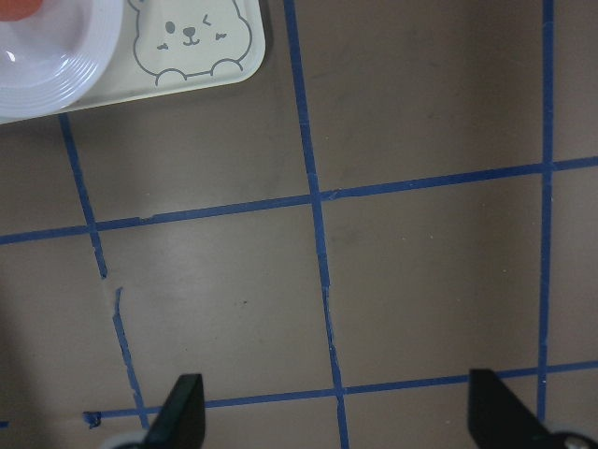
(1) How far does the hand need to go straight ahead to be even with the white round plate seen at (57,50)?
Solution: Close to 29.3 centimeters.
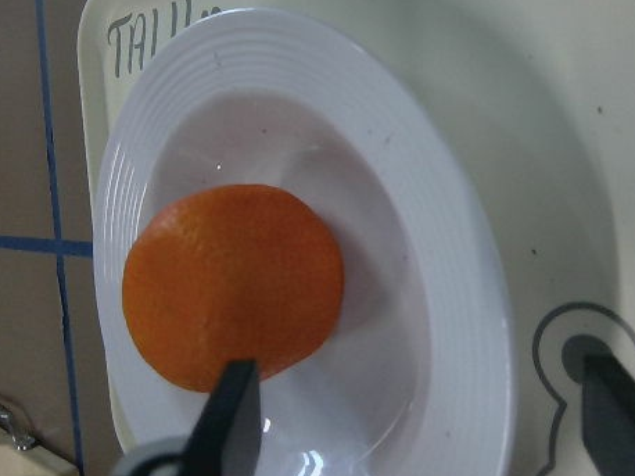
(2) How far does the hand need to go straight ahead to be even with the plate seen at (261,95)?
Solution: Close to 8.3 centimeters.
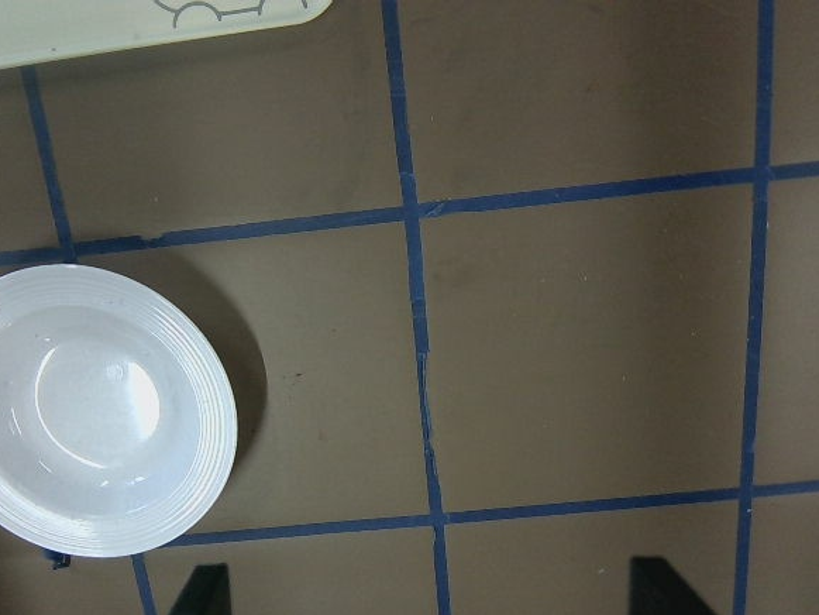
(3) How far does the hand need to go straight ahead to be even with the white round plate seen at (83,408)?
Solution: Close to 33.1 centimeters.
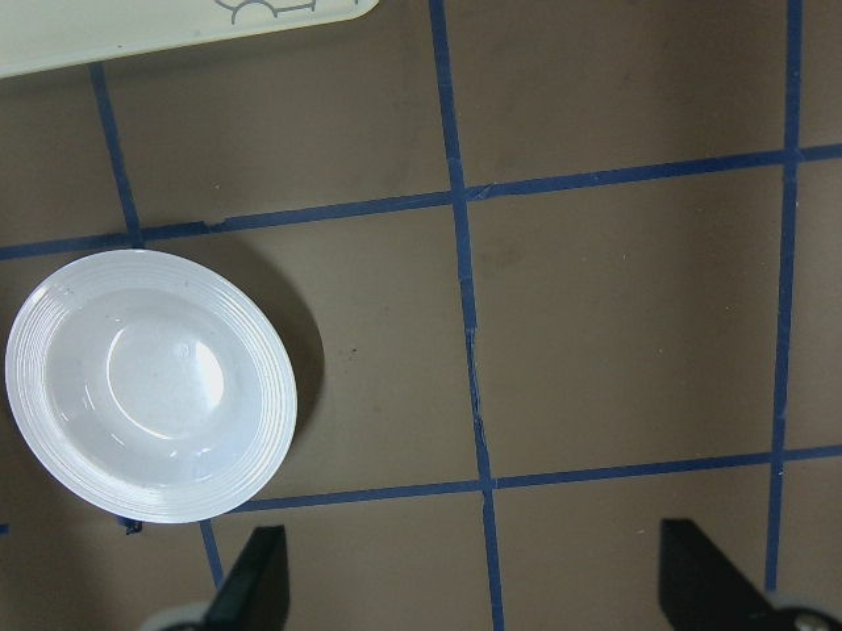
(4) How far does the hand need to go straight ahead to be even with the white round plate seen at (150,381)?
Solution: Close to 32.7 centimeters.
